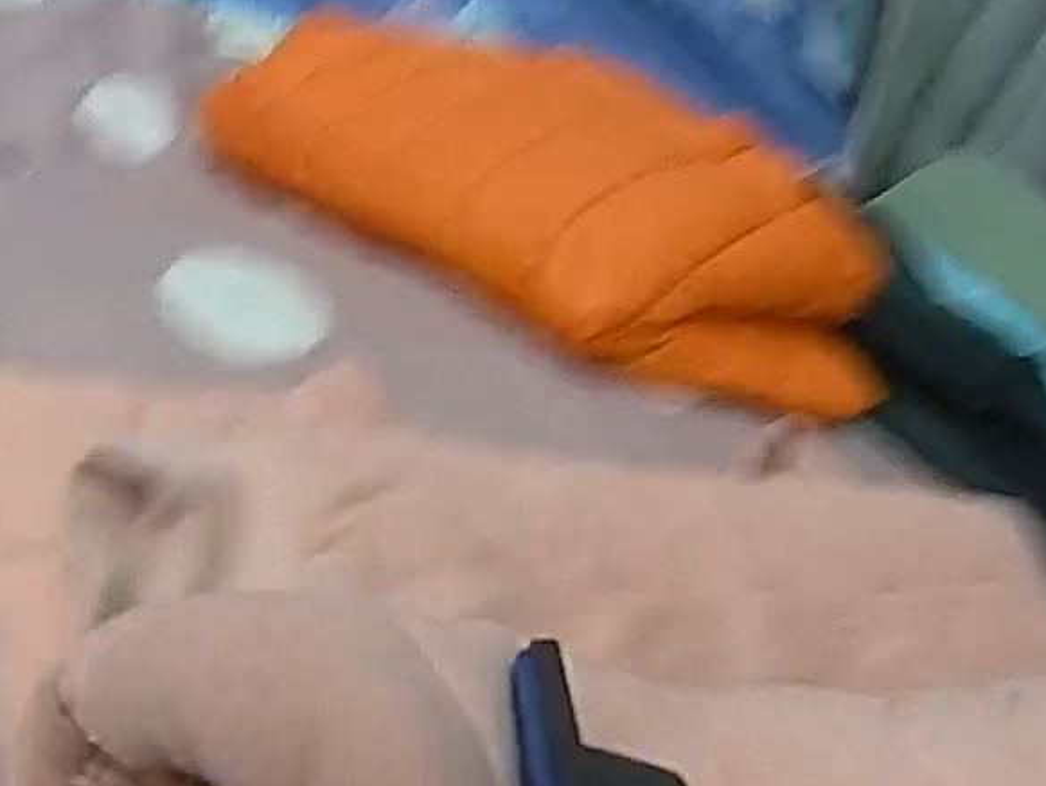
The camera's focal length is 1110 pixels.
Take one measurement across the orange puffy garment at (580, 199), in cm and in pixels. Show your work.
Actual span ~ 37.1 cm
Edge pixels: (273, 51), (839, 325)
Span in the image = sqrt((839 - 273)**2 + (325 - 51)**2) = 629 px
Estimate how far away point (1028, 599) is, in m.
0.396
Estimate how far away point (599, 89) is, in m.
0.644
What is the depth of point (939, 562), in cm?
38.1
